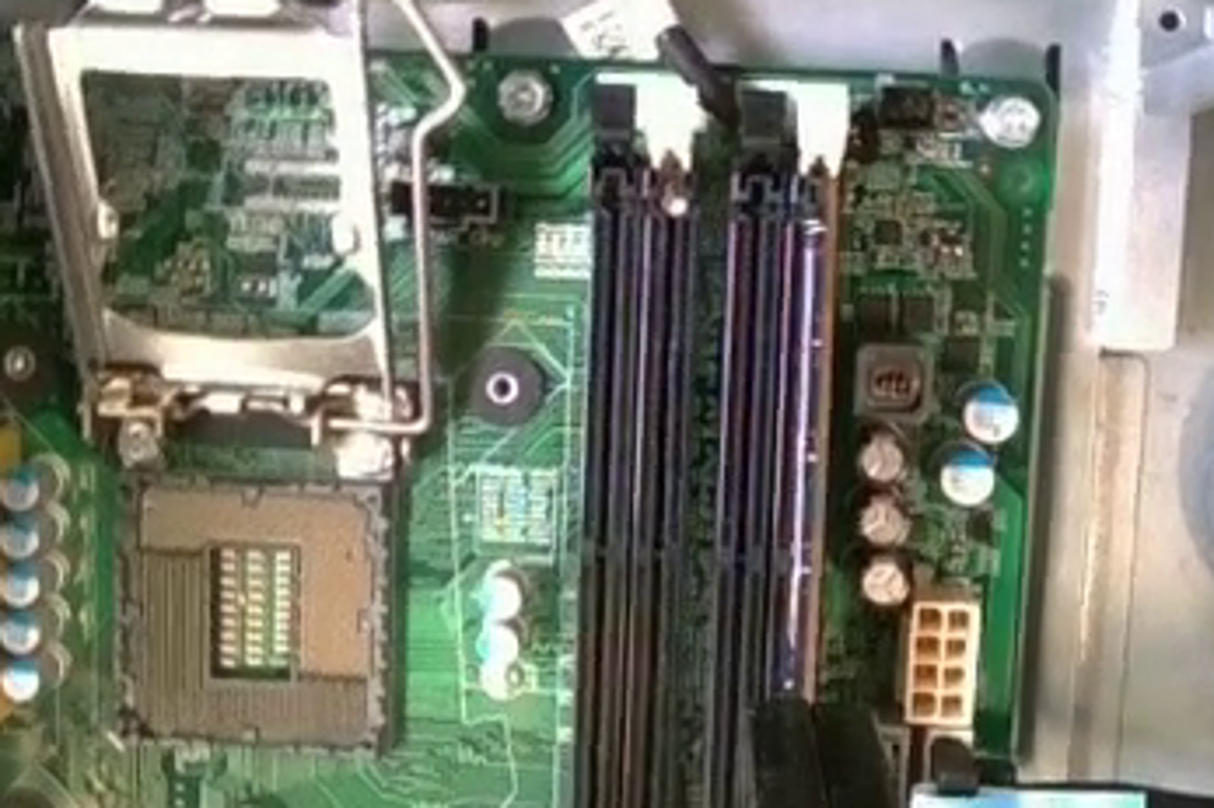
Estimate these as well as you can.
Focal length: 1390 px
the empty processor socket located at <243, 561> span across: 0.04 metres.
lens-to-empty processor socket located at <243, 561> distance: 0.21 metres.
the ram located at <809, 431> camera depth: 0.20 metres.
